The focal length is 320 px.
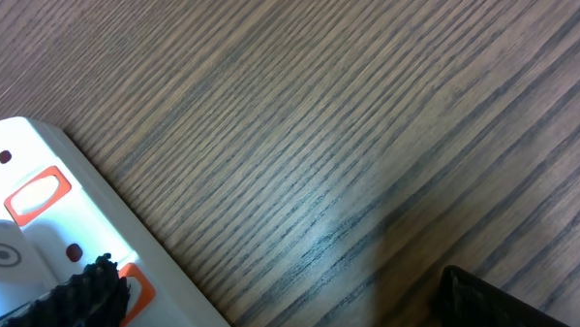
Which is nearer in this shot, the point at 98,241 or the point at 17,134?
the point at 98,241

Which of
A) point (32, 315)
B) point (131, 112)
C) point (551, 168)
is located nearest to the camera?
point (32, 315)

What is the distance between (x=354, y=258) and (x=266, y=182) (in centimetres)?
4.2

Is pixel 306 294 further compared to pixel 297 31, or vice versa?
pixel 297 31

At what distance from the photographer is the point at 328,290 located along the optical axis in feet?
0.354

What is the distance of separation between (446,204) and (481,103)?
38 mm

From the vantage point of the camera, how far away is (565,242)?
0.312ft

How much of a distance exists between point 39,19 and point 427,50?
205mm

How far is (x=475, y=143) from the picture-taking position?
107 mm

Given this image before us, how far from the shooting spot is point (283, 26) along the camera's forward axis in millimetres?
136

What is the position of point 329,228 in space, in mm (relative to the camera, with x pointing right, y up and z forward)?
(14, -23, 112)

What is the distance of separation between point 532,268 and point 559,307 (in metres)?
0.012

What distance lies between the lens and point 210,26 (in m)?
0.145

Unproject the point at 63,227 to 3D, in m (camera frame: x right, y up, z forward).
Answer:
(-0.082, -0.023, 0.112)

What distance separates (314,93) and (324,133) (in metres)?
0.017

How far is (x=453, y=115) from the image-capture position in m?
0.111

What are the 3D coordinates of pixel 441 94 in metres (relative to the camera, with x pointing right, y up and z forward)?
(0.054, 0.025, 0.113)

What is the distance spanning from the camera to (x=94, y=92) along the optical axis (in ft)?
0.504

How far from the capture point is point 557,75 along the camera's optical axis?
10.6 cm

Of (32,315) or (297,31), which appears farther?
(297,31)

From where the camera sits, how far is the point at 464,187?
0.344ft

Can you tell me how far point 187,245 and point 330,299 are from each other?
5.9cm

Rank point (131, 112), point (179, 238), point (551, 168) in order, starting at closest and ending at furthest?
point (551, 168)
point (179, 238)
point (131, 112)
